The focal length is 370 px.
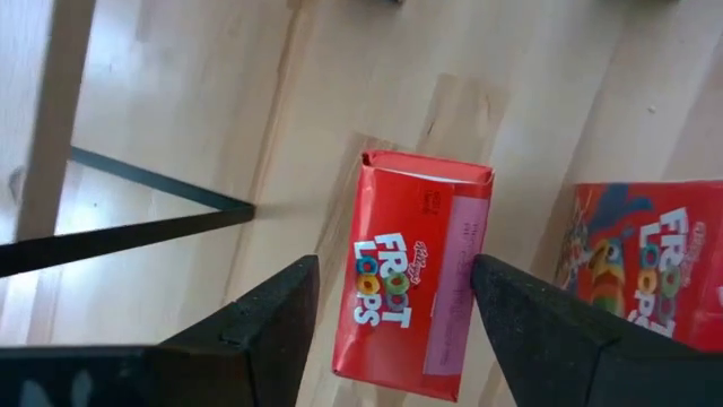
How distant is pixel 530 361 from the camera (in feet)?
0.25

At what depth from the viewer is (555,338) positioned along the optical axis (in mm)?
69

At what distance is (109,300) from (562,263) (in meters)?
0.33

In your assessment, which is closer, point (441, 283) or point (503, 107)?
point (441, 283)

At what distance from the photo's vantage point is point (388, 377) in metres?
0.11

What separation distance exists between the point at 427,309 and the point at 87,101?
303 millimetres

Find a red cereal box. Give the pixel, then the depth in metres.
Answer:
(403, 322), 0.108 metres

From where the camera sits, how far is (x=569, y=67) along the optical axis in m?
0.20

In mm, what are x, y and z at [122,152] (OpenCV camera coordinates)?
(-181, -41, 271)

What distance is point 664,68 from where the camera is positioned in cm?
19.5

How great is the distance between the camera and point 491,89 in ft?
0.70

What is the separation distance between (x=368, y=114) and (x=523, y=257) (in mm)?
129

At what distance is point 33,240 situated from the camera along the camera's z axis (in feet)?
0.37

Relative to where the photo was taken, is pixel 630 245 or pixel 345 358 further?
pixel 630 245

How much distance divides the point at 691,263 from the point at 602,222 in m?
0.07

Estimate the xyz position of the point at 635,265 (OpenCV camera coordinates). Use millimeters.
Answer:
(98, 21, 131)

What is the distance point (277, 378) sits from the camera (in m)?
0.07

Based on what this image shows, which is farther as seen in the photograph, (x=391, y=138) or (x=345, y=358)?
(x=391, y=138)
